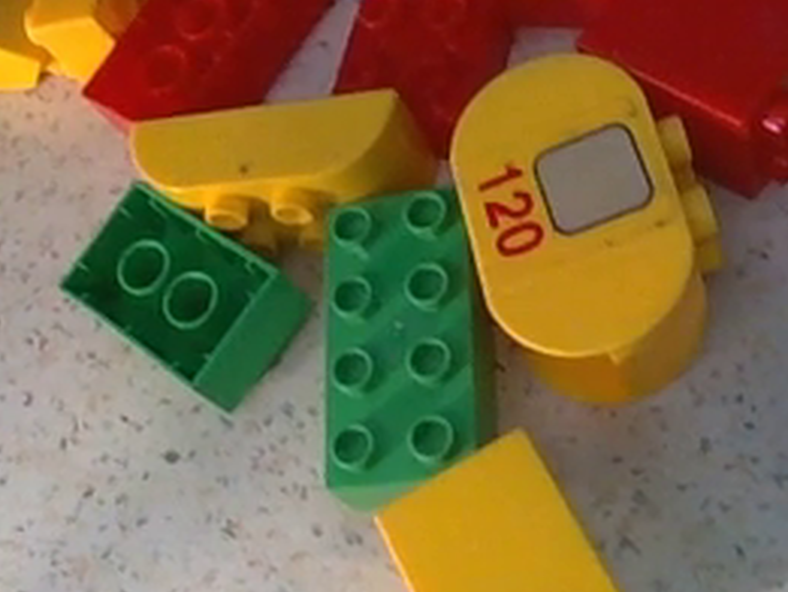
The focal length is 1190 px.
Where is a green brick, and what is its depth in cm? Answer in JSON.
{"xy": [212, 309], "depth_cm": 25.7}
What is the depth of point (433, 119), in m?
0.253
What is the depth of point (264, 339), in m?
0.261
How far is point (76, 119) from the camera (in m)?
0.321
